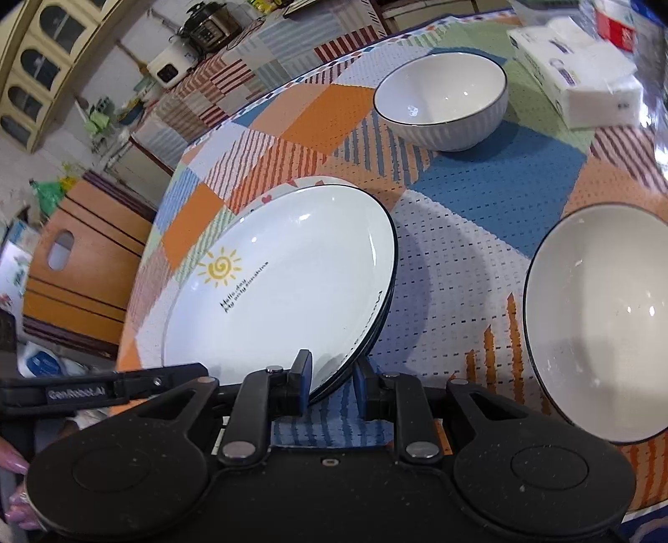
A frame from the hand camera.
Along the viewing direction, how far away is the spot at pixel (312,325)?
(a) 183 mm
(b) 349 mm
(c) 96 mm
a
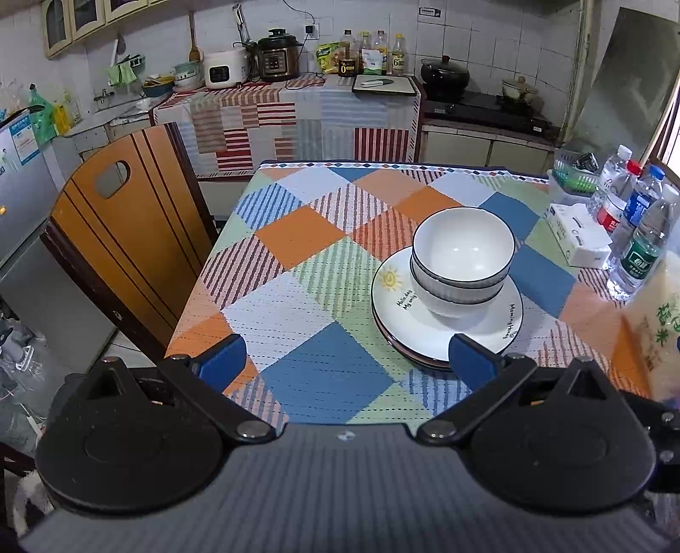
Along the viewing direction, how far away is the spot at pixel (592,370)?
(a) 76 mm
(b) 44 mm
a
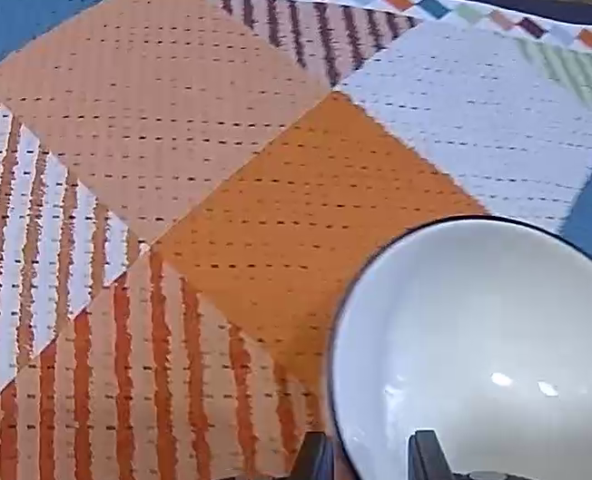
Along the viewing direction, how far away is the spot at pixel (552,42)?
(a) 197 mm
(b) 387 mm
b
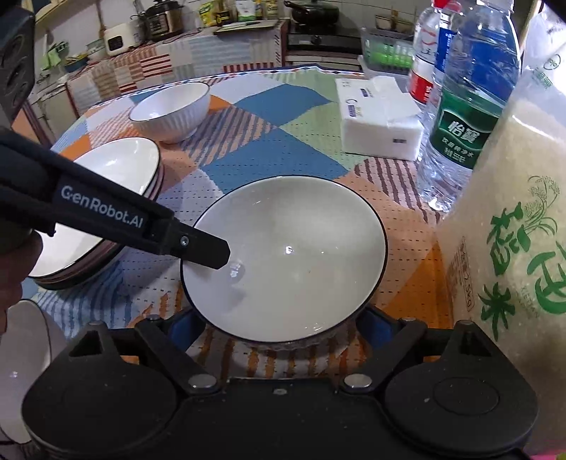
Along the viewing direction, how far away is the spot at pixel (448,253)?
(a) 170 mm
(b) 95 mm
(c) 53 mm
a
